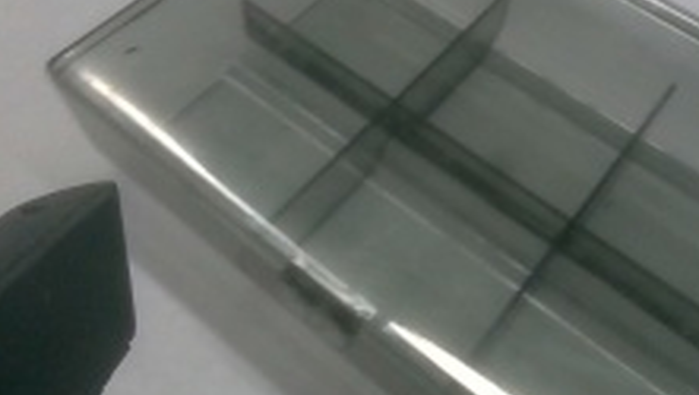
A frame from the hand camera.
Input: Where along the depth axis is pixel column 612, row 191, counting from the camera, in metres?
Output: 0.207
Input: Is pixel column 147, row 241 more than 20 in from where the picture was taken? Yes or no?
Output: no
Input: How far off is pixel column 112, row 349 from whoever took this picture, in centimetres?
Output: 9.1
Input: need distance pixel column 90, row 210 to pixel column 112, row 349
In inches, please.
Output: 0.7
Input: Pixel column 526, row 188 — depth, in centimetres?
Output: 20.5
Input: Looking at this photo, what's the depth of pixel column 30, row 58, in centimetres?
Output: 23.3
